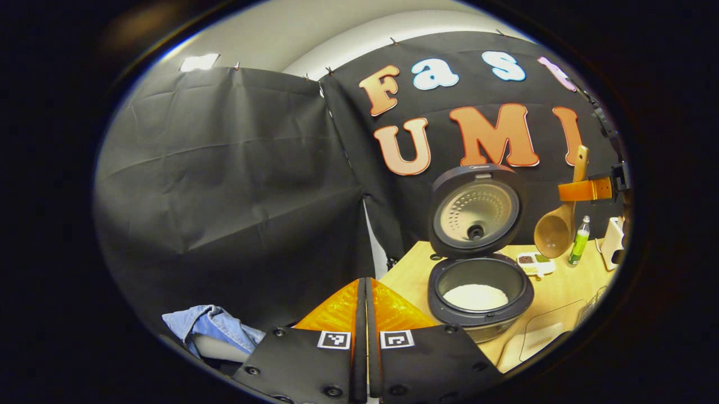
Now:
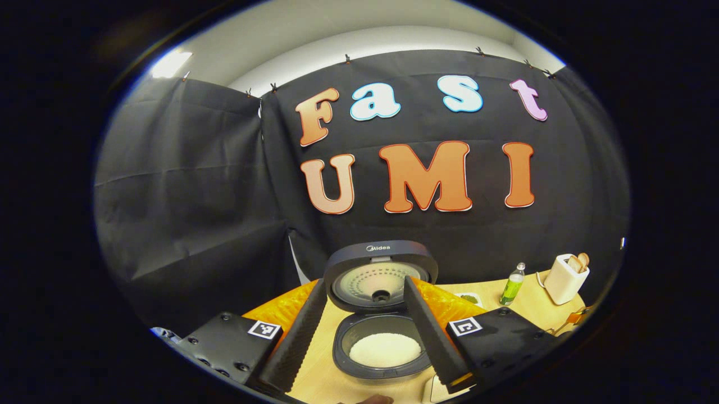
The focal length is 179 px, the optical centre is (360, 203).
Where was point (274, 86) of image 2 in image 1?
[329, 70]
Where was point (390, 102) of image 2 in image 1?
[448, 74]
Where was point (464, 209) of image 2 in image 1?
[532, 164]
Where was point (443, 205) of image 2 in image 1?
[514, 160]
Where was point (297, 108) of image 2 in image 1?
[361, 84]
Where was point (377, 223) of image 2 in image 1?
hidden
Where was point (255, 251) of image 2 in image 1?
[333, 215]
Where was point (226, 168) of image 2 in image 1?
[301, 139]
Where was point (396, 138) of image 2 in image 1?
[461, 102]
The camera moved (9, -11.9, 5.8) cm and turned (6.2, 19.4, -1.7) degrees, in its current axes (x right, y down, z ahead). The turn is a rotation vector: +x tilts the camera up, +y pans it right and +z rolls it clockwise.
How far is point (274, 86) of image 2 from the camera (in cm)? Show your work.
In image 1: (329, 70)
Lens distortion: too large to triangulate
Depth ≈ 94.9 cm
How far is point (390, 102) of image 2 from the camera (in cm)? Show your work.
In image 1: (448, 74)
Lens distortion: too large to triangulate
Depth ≈ 67.0 cm
